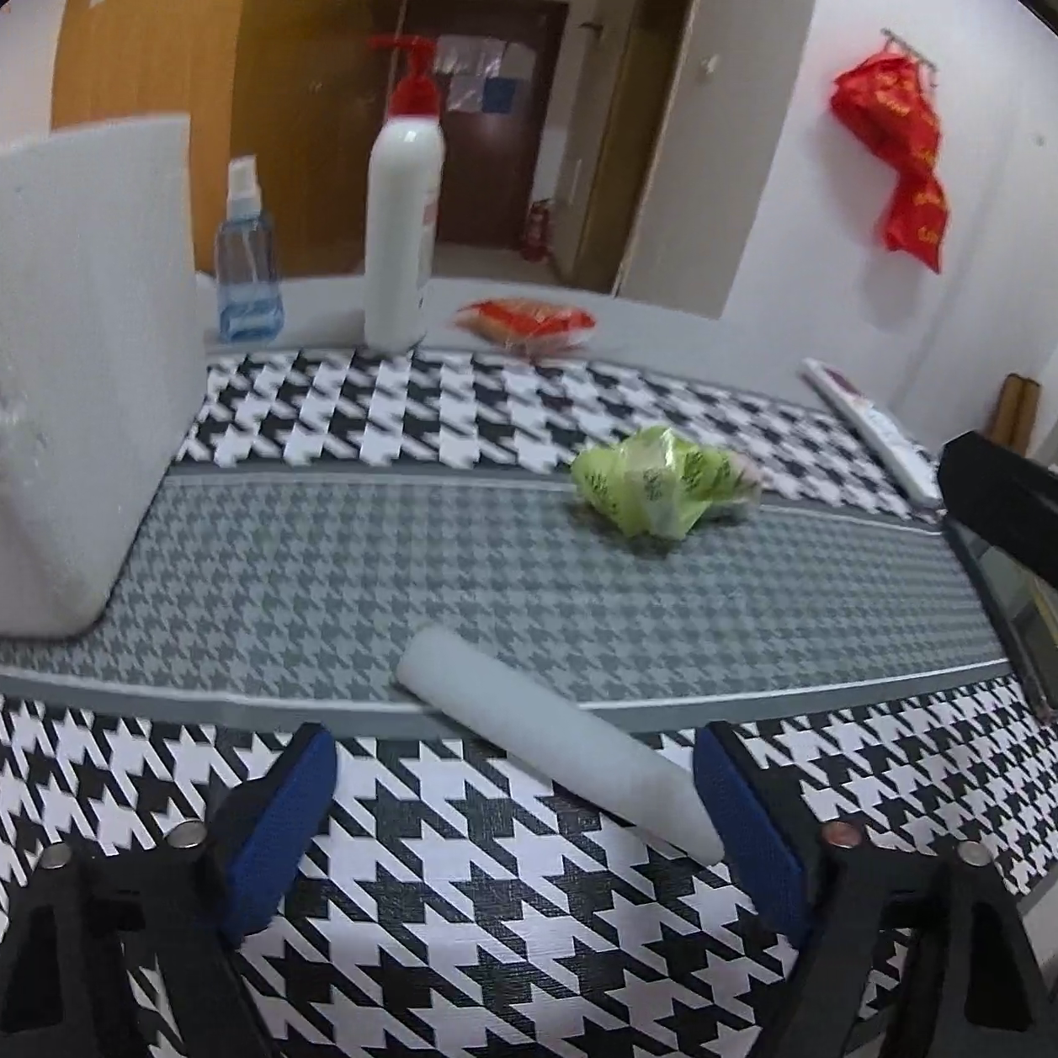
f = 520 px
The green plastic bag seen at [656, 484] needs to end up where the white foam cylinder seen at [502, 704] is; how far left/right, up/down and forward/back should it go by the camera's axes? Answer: 5.6cm left, 7.1cm down, 4.2cm back
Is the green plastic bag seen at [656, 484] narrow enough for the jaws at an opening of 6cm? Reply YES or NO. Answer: YES
